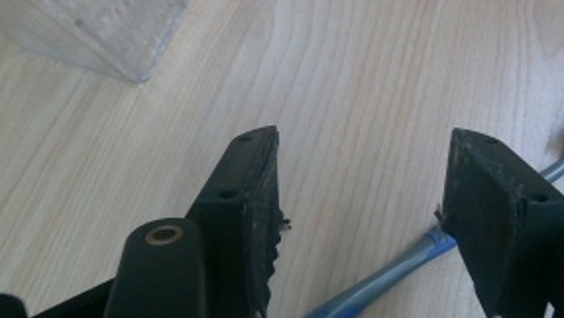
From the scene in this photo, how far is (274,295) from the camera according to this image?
17.3 centimetres

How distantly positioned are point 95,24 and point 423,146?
14.1 cm

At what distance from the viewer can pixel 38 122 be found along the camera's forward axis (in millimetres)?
219

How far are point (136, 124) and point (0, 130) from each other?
2.77 inches

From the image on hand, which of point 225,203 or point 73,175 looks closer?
point 225,203

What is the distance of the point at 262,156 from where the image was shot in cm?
9.4

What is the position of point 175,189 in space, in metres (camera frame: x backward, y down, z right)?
(-0.195, 0.013, -0.046)

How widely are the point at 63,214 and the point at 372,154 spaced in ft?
0.461

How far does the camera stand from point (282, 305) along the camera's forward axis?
17.1 cm

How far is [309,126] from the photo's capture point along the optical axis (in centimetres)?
19.1

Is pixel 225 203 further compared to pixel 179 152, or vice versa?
pixel 179 152

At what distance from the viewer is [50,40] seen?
0.193m

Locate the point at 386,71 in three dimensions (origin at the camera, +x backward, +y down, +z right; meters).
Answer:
(-0.192, -0.040, 0.048)

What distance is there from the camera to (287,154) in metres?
0.189

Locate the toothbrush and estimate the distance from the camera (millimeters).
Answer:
[399,267], 161 millimeters

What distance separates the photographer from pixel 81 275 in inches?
7.54

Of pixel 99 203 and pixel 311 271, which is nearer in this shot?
pixel 311 271

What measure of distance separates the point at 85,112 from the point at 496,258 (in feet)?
0.647
